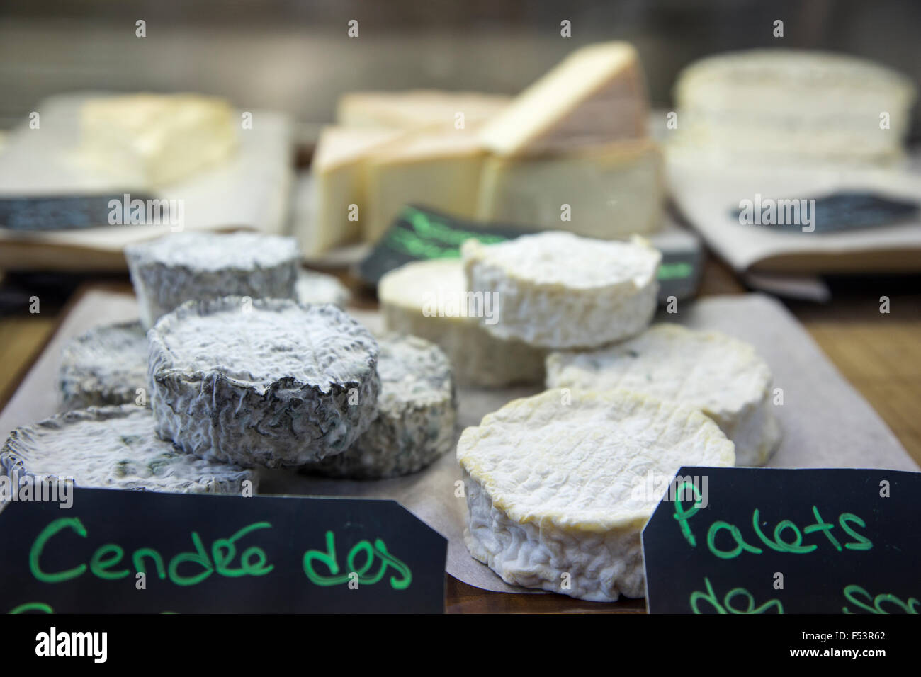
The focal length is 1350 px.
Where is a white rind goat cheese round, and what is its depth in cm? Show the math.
Location: (576, 484)
Edges: (468, 542), (708, 418)
Apparent size = sqrt((708 - 468)**2 + (542 - 418)**2) = 270 px
True size ~ 7.6 cm
Depth = focal length * true size / apparent size = 1350 * 7.6 / 270 = 38.0 cm
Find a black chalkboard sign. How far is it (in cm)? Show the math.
Location: (452, 232)
Edges: (383, 238), (698, 268)
Apparent size = sqrt((698 - 383)**2 + (268 - 238)**2) = 316 px
True size ~ 13.5 cm
Depth = focal length * true size / apparent size = 1350 * 13.5 / 316 = 57.7 cm
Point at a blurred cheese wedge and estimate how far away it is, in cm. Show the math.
Location: (579, 190)
Edges: (479, 196), (663, 187)
Apparent size = sqrt((663 - 479)**2 + (196 - 187)**2) = 184 px
True size ~ 8.5 cm
Depth = focal length * true size / apparent size = 1350 * 8.5 / 184 = 62.4 cm
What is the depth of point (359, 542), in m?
0.340
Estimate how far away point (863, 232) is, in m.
0.593
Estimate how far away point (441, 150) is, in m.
0.631
